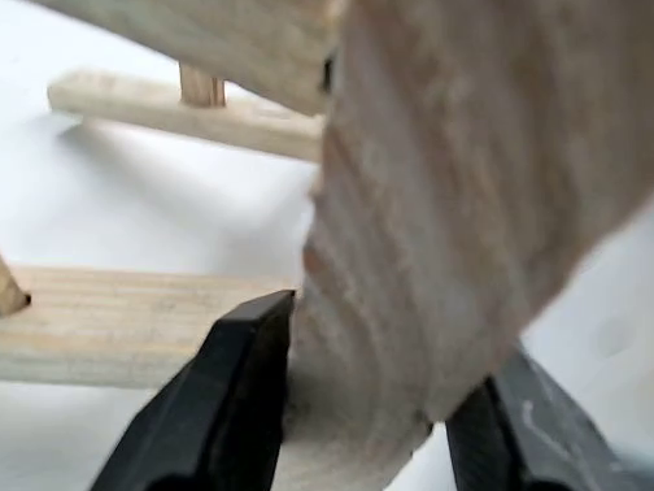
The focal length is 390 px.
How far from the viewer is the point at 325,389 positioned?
0.068 meters

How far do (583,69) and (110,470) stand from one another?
7.9 centimetres

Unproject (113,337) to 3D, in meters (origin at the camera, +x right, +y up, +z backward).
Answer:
(-0.060, -0.026, -0.116)

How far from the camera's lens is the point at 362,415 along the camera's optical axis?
6.8cm

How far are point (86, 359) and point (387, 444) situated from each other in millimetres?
88

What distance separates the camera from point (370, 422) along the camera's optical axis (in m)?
0.069

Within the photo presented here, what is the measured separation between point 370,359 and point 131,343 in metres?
0.081

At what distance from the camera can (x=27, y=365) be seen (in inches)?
4.44

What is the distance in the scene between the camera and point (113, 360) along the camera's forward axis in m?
0.112

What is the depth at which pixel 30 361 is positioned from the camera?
112mm

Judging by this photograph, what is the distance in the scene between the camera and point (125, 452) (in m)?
0.058

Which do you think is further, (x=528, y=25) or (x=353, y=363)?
(x=353, y=363)

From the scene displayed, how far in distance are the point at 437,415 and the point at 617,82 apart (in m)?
0.053

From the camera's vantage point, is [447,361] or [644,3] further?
[447,361]

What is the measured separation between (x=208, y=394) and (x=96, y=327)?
0.076 m

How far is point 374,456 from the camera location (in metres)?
0.075

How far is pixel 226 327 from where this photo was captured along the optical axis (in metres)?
0.068

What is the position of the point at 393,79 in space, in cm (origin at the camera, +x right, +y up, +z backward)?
(0.8, 1.9, -4.6)

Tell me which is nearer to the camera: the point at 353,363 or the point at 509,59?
the point at 509,59

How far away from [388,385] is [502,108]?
44 millimetres

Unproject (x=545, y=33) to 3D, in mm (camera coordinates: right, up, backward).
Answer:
(22, 22, -40)
